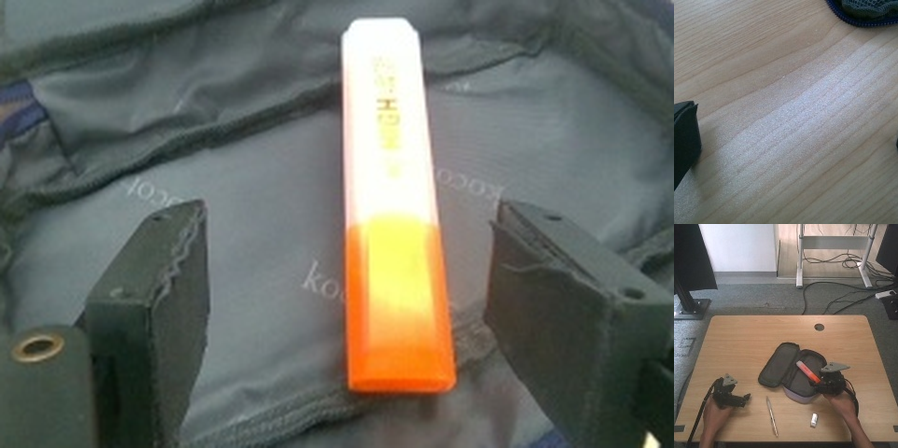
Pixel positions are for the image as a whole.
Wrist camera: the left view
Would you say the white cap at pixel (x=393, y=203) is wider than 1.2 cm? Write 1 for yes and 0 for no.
1
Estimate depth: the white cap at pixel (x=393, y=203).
approx. 0.144 m
